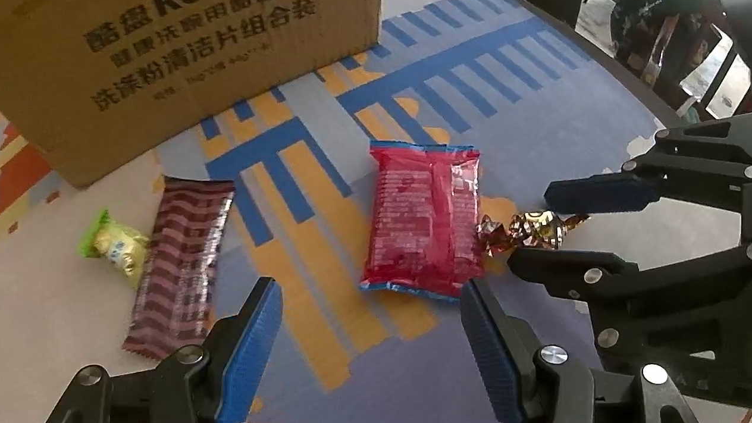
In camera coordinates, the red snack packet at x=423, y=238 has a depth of six inches.
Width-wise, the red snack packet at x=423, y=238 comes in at two inches.
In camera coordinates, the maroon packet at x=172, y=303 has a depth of six inches.
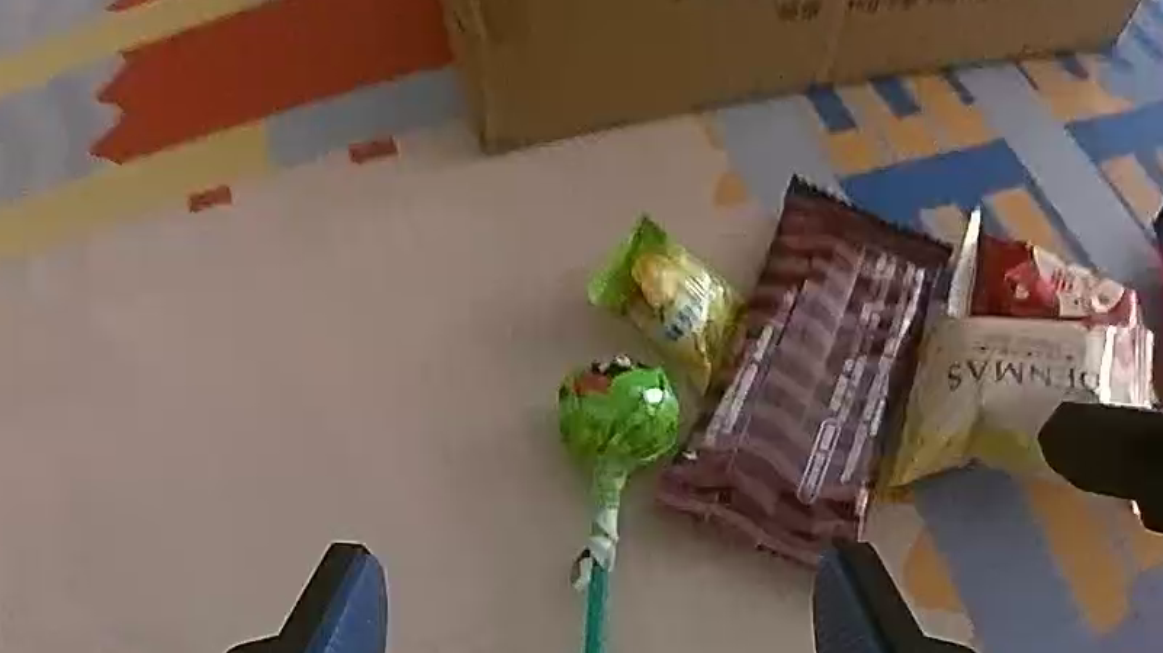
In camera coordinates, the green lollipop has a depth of seven inches.
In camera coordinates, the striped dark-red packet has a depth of eight inches.
